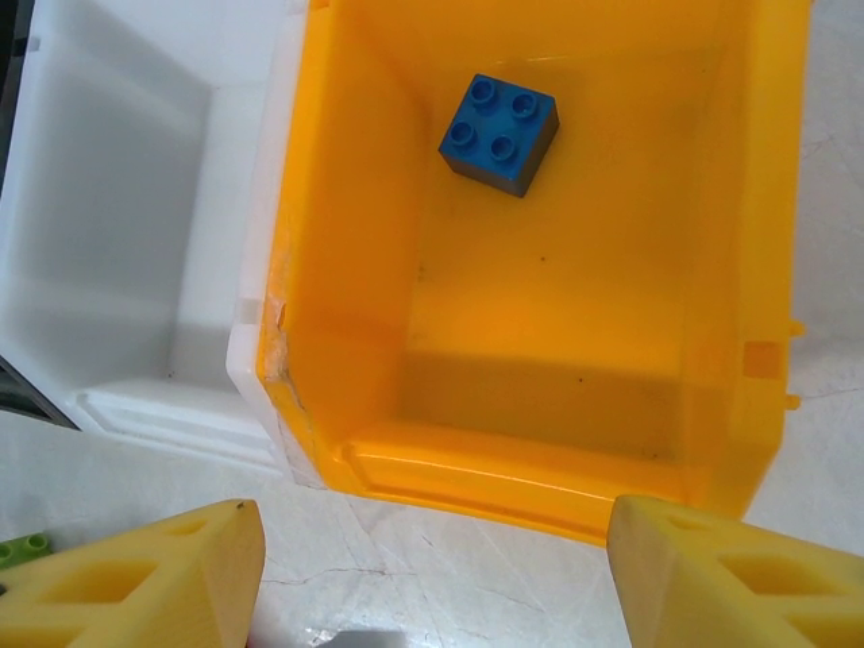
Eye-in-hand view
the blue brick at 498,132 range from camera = 0.185 meters
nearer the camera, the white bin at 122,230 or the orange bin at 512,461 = The orange bin
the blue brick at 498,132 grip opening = 0.035 meters
